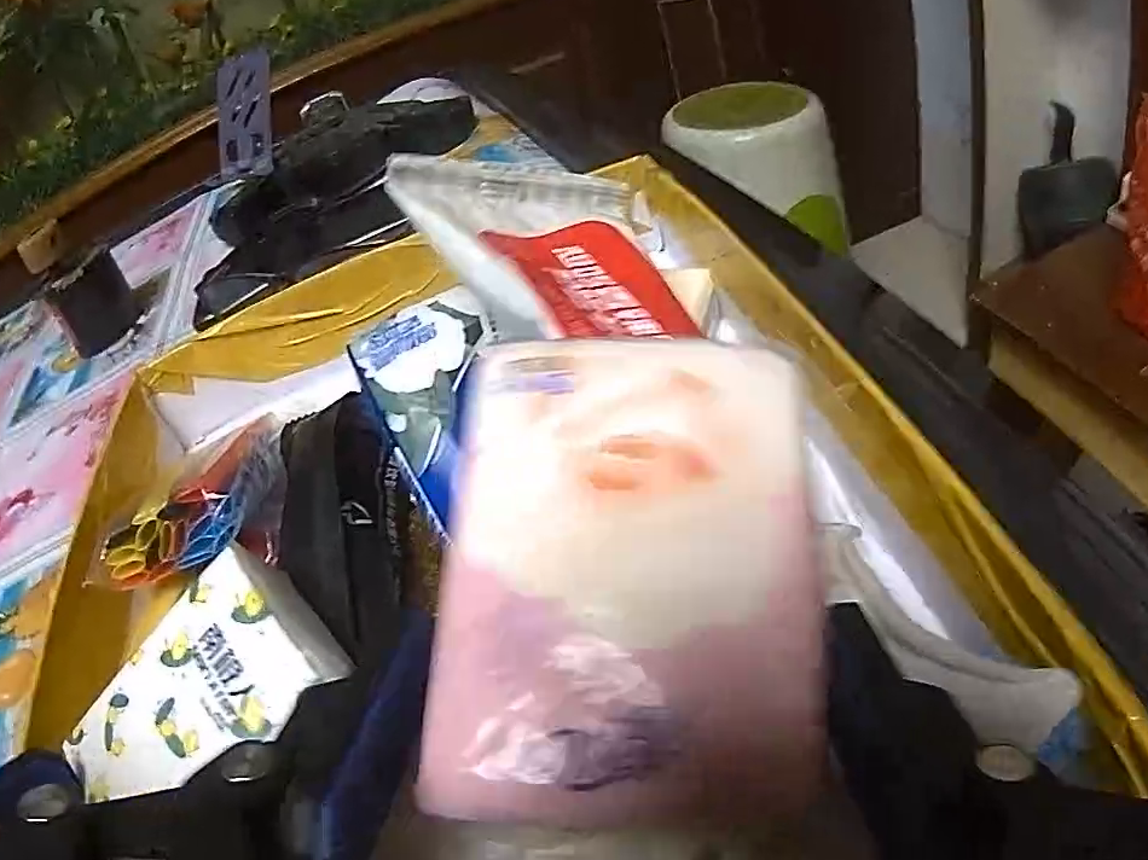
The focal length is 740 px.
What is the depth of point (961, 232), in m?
1.59
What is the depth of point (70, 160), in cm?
106.3
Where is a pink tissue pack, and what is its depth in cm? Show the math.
Pixel: (628, 608)
Edges: (442, 584), (818, 584)
Apparent span = 818 − 442 = 376 px
Physical span ≈ 5.3 cm
Depth = focal length × physical span ÷ apparent span = 740 × 5.3 ÷ 376 = 10.4 cm
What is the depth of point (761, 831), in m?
0.09
